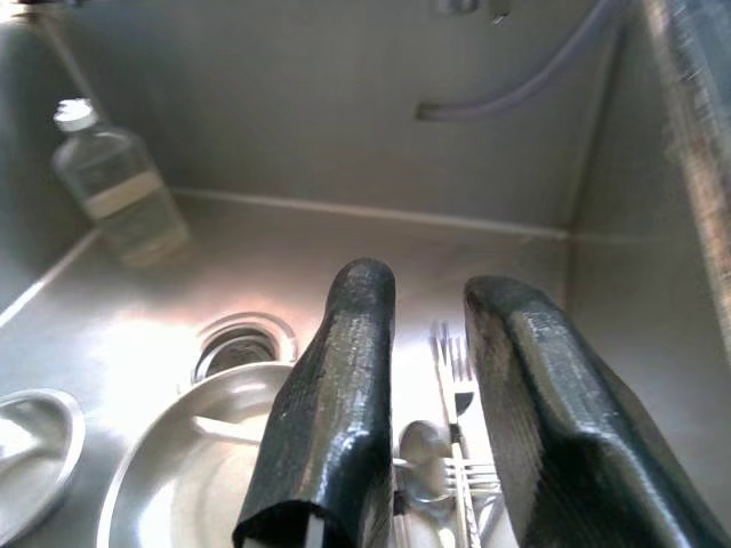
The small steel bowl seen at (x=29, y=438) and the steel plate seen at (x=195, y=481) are 14.7 cm apart.
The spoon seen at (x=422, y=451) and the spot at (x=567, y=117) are 27.2 cm apart.
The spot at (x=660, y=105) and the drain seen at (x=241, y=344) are 35.9 cm apart.
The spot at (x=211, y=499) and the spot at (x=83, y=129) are 33.3 cm apart.
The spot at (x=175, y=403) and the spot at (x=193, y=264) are 20.4 cm apart.
